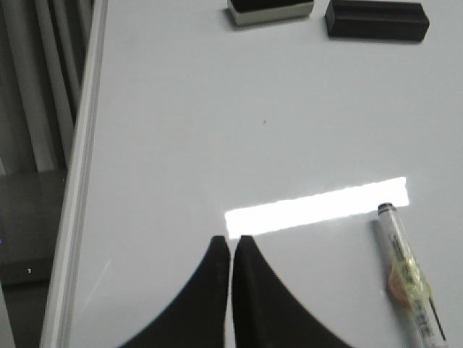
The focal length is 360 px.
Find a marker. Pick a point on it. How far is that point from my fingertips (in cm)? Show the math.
Where the fingertips would meet: at (230, 261), depth ≈ 11.6 cm
Marker: at (412, 278), depth ≈ 26.4 cm
Ahead = object depth - fingertip depth = 26.4 - 11.6 = 14.8 cm
Right of the fingertips ≈ 13.3 cm
Down from the fingertips ≈ 5.4 cm
Distance = sqrt(ahead^2 + right^2 + down^2) = sqrt(14.8^2 + 13.3^2 + 5.4^2) = 20.6 cm
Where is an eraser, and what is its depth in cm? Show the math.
Position in the image: (248, 12)
Edges: (231, 12), (309, 12)
Apparent size = 309 - 231 = 78 px
True size ≈ 10.8 cm
Distance from the camera = focal length * true size / apparent size = 360 * 10.8 / 78 = 49.8 cm
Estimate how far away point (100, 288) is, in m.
0.29
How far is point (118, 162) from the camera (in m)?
0.36
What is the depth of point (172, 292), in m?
0.29
